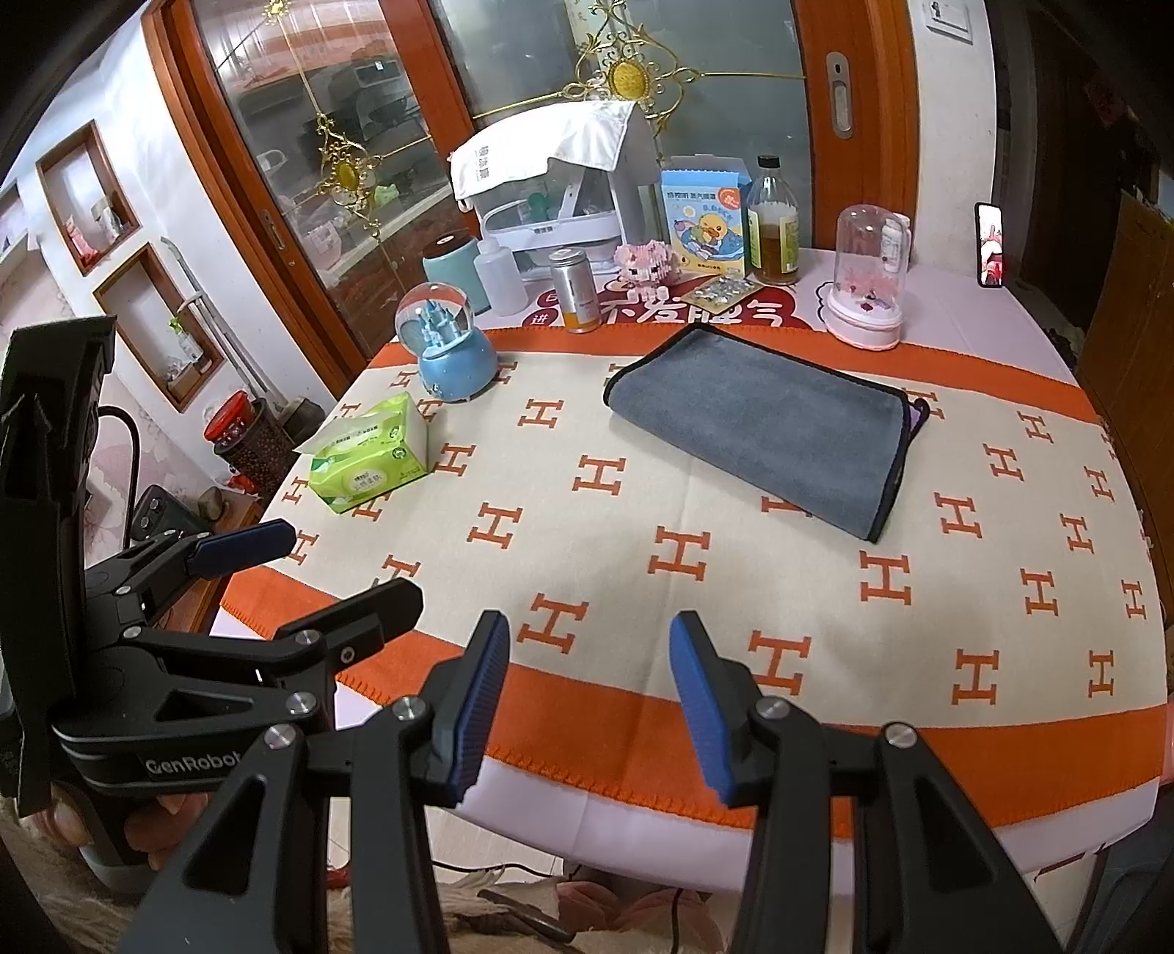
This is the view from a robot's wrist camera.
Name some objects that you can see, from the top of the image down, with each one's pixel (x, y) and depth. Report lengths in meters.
1. white towel: [592, 133], 0.475 m
2. blue duck box: [705, 197], 0.524 m
3. brown liquid bottle: [773, 215], 0.486 m
4. white plastic bottle: [896, 230], 0.341 m
5. pink figurine: [649, 268], 0.569 m
6. white plastic bottle: [497, 270], 0.612 m
7. silver beverage can: [574, 288], 0.538 m
8. pink glass dome lamp: [863, 310], 0.430 m
9. blue snow globe: [434, 321], 0.492 m
10. red plastic container: [237, 414], 1.134 m
11. gray cloth: [832, 445], 0.373 m
12. green tissue pack: [356, 460], 0.443 m

